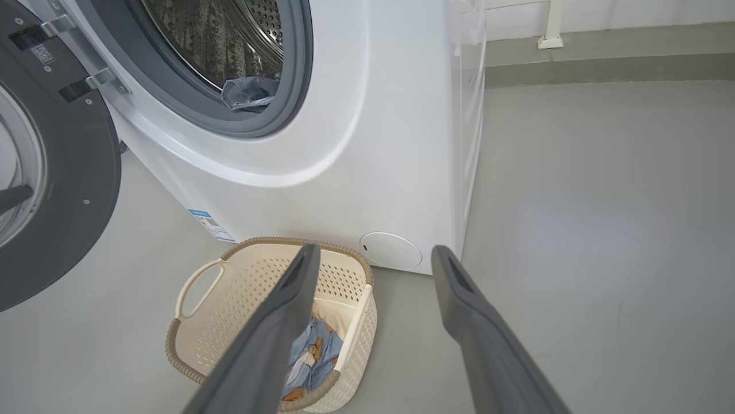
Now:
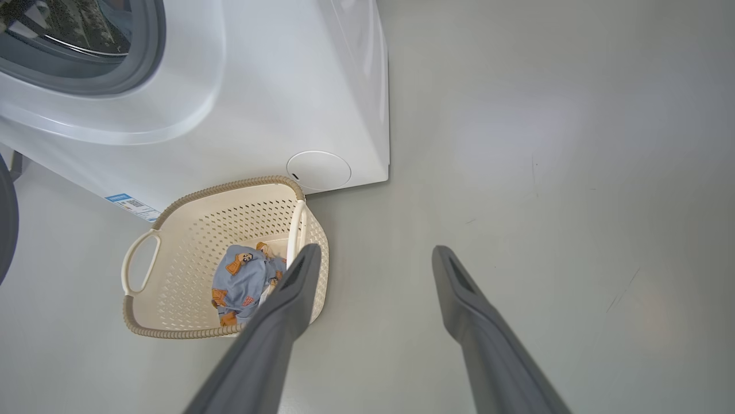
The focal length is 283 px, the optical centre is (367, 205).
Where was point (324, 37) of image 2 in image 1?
[448, 149]
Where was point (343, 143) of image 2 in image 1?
[425, 236]
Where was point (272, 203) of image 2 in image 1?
[336, 269]
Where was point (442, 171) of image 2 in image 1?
[517, 288]
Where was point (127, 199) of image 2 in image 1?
[207, 217]
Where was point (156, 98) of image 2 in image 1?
[271, 151]
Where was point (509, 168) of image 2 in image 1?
[595, 310]
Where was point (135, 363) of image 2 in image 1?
[154, 378]
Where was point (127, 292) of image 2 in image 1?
[177, 315]
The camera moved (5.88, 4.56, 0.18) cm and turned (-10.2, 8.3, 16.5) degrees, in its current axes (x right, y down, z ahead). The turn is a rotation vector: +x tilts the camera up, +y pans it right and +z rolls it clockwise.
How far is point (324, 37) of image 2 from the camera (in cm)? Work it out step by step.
Match in image 1: (448, 149)
Lens distortion: small
With the camera's turn undone = (448, 149) rotated by (10.2, -8.3, -16.5) degrees = (382, 81)
Disparity in x = 382 - 324 = 58 px
Pixels from centre = 382 - 367 = 15 px
Depth = (focal length * move right - pixels from centre * move ahead) / disparity = (283 * 5.88 - 15 * 0.18) / 58 = (1664.04 - 2.7) / 58 = 1661.34 / 58 = 28.6 cm
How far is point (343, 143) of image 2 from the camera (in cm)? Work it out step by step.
Match in image 1: (425, 236)
Lens distortion: small
With the camera's turn undone = (425, 236) rotated by (10.2, -8.3, -16.5) degrees = (383, 174)
Disparity in x = 383 - 343 = 40 px
Pixels from centre = 383 - 367 = 16 px
Depth = (focal length * move right - pixels from centre * move ahead) / disparity = (283 * 5.88 - 16 * 0.18) / 40 = (1664.04 - 2.88) / 40 = 1661.16 / 40 = 41.5 cm
